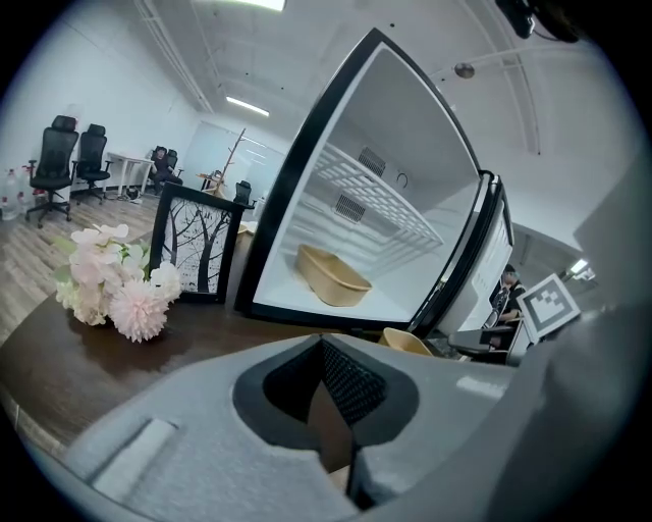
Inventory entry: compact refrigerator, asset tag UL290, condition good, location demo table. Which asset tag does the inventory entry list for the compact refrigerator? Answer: The asset tag listed is UL290.
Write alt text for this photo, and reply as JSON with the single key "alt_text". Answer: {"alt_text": "Wide-angle view over a grey gripper of an open mini fridge on a dark table, next to flowers and a framed tree picture in an office-like room."}
Estimate how far from the lens the open fridge near column 392, row 133 is. A rough figure will do. Reply in plain English. Answer: Along the camera's viewing axis, the open fridge near column 392, row 133 is 29 cm out.
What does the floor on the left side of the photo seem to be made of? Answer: Wood or wood-look planks
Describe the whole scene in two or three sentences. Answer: A small black fridge with a white interior stands open on a dark round table, with a tan bin and a wire shelf inside it. Pale pink and white flowers and a black-framed picture of bare trees are beside it. Behind is a bright room with white walls, black office chairs and a couple of seated people, and part of the grey gripper fills the foreground.
